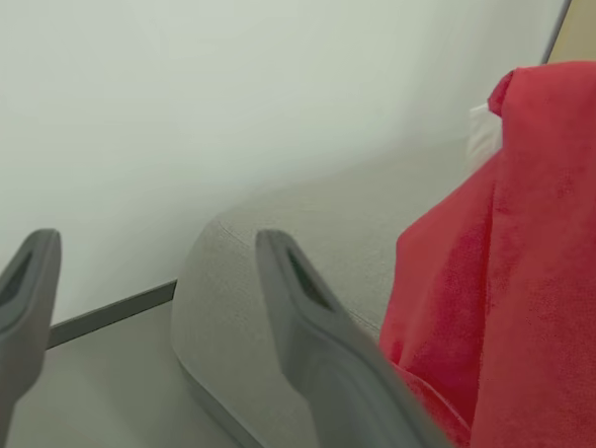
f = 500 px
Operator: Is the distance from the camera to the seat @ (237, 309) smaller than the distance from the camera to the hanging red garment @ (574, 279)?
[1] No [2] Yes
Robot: [1] No
